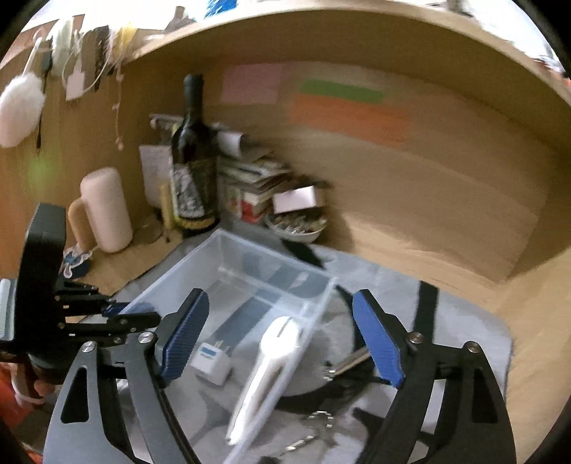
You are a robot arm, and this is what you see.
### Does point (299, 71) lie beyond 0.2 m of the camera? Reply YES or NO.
YES.

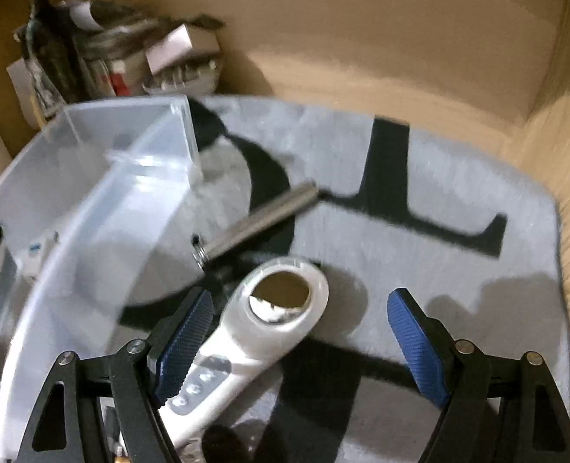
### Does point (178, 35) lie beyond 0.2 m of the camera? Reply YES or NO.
YES.

